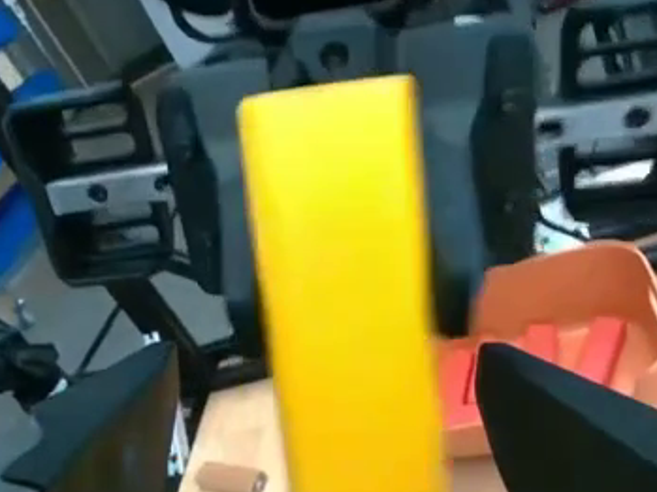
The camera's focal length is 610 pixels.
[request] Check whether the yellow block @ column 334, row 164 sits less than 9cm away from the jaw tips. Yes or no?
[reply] yes
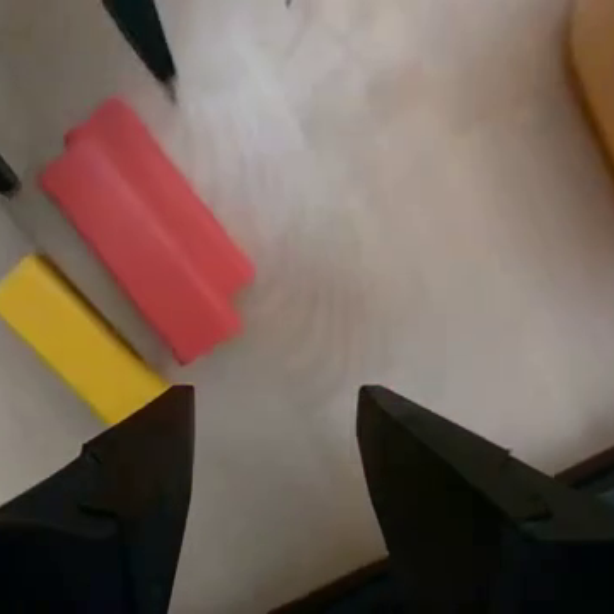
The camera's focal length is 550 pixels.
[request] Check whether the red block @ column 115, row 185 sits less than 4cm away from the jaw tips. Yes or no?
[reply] no
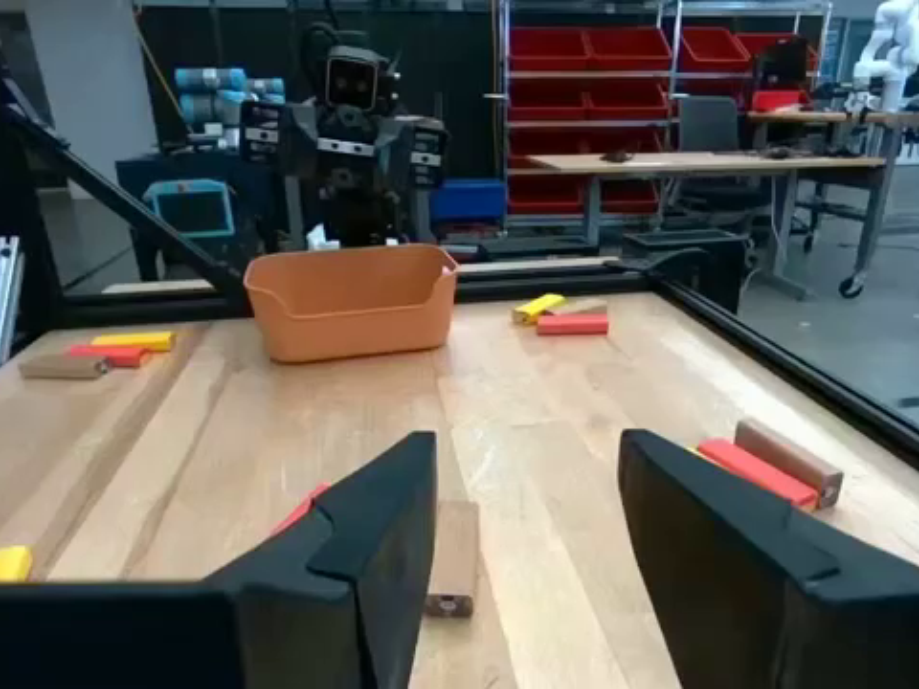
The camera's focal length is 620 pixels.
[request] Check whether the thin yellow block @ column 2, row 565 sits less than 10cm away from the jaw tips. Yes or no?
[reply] no
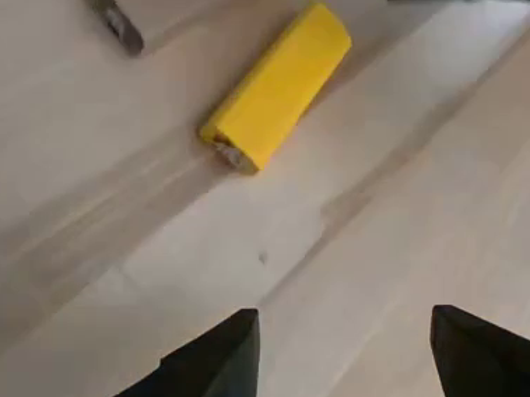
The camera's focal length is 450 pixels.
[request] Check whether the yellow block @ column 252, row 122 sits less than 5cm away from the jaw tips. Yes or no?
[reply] no
